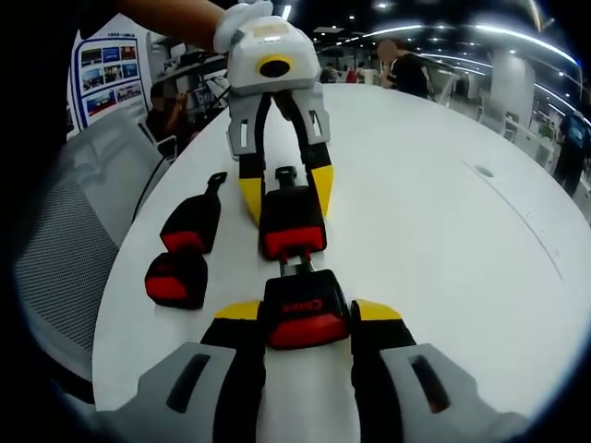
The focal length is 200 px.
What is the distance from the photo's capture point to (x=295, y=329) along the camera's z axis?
0.302ft

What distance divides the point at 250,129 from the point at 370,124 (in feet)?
1.153

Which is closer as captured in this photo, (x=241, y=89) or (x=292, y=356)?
(x=292, y=356)

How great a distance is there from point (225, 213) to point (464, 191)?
1.010 ft

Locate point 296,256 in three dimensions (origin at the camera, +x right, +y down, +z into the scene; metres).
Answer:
(-0.004, 0.030, 0.152)

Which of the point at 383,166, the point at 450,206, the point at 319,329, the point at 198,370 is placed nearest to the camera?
the point at 198,370

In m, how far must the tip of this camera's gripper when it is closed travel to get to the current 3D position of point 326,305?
0.030

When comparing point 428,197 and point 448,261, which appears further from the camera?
point 428,197

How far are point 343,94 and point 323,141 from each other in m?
0.845

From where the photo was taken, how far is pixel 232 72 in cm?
11.6

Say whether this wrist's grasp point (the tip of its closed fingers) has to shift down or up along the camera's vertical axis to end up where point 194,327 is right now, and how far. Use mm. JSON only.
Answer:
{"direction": "down", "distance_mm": 21}

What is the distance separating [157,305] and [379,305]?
0.176m

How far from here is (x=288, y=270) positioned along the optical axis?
14.1 cm

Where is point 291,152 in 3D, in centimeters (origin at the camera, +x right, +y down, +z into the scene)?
(-1.7, -10.6, 30.7)

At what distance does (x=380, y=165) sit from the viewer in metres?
0.252

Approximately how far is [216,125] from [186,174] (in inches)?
13.92

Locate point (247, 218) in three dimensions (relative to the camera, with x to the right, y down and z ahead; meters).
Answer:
(-0.056, 0.001, 0.198)

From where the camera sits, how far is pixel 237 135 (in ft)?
0.525

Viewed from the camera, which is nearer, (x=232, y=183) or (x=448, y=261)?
(x=448, y=261)

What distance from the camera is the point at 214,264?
0.157m

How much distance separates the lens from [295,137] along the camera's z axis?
1.188 ft

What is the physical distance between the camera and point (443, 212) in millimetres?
174

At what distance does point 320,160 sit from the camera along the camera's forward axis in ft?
0.566

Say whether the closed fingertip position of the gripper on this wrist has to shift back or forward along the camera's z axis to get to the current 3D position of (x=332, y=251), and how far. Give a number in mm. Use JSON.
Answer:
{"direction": "forward", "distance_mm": 31}

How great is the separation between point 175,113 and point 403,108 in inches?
73.86

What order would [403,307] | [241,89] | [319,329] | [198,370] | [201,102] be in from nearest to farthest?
[198,370], [319,329], [403,307], [241,89], [201,102]

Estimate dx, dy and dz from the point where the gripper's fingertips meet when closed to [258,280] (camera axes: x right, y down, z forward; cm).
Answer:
(-3.8, -1.3, 1.8)
